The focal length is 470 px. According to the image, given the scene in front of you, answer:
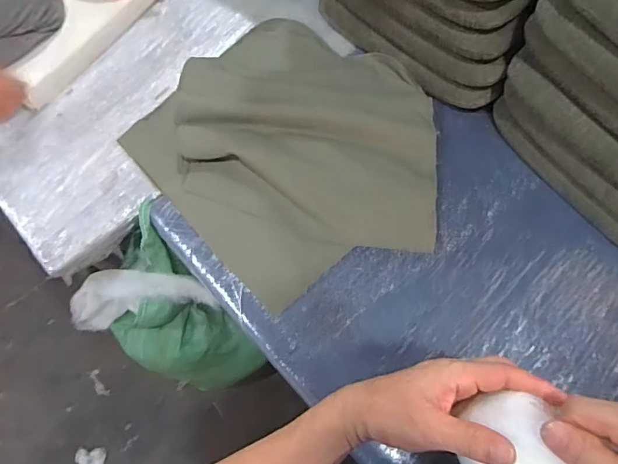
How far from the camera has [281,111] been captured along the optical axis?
0.895 metres

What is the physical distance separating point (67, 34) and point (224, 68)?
36.5 centimetres

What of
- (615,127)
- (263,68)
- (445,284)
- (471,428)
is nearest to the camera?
(471,428)

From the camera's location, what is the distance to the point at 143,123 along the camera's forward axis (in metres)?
0.933

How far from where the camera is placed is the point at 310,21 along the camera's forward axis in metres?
1.034

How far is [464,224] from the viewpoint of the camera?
2.840ft

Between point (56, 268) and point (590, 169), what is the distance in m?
0.955

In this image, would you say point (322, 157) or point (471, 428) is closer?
point (471, 428)

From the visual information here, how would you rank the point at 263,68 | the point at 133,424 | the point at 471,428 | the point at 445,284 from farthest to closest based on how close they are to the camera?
the point at 133,424
the point at 263,68
the point at 445,284
the point at 471,428

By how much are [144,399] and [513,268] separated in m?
1.102

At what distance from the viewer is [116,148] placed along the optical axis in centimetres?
92.2

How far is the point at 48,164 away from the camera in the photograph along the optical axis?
90.9 cm

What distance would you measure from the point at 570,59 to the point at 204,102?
0.616m

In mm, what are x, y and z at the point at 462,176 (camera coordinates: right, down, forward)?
(293, -105, 891)

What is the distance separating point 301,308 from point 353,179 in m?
0.252

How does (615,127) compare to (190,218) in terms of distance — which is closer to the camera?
(615,127)

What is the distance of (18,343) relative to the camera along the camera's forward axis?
59.21 inches

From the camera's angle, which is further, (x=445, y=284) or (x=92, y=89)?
(x=92, y=89)

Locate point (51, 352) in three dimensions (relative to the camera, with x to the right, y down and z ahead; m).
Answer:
(-0.832, 0.391, 1.510)

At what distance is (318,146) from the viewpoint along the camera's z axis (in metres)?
0.872

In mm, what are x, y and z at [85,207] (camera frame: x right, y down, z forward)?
(-423, -47, 886)

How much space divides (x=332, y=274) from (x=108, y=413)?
0.935 meters

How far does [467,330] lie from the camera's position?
2.605 feet
